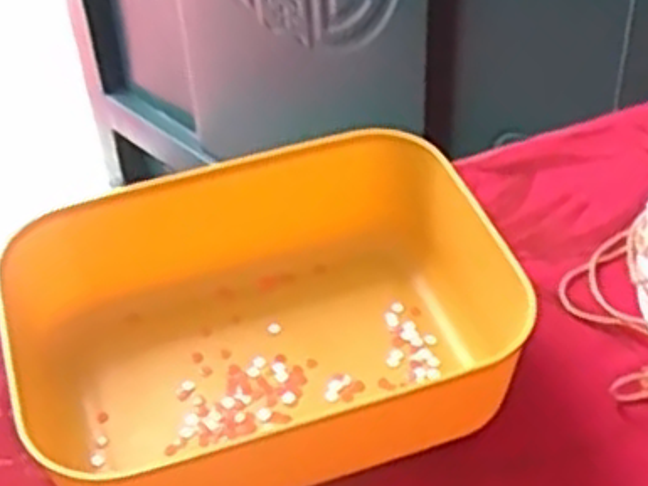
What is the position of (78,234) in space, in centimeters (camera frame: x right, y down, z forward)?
(-10.4, -0.4, 44.8)

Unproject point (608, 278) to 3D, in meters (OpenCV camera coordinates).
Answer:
(0.129, 0.016, 0.485)

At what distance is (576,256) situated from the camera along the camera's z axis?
1.625ft

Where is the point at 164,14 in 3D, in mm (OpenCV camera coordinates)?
(-177, -254, 1174)

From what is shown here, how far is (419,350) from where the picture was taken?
0.457 m

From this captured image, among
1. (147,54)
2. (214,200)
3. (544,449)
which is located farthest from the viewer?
(147,54)

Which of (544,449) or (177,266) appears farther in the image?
(177,266)

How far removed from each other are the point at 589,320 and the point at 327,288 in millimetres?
117

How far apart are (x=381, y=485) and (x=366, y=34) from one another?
0.524 metres

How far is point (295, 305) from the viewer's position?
479mm

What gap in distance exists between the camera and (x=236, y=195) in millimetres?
469

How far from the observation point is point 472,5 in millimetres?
761

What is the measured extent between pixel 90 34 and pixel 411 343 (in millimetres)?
894

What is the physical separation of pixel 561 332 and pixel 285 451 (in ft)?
0.510

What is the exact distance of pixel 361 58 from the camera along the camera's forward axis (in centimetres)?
88.0

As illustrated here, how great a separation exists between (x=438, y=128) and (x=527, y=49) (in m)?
0.111

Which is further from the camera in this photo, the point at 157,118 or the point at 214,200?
the point at 157,118

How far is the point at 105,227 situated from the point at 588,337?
214 mm

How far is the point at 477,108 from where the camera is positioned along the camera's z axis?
0.801 meters

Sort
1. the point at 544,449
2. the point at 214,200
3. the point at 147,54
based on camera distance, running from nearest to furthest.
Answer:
the point at 544,449, the point at 214,200, the point at 147,54

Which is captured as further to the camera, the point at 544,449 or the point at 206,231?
the point at 206,231

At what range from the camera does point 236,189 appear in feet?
1.535

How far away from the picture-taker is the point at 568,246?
0.501m
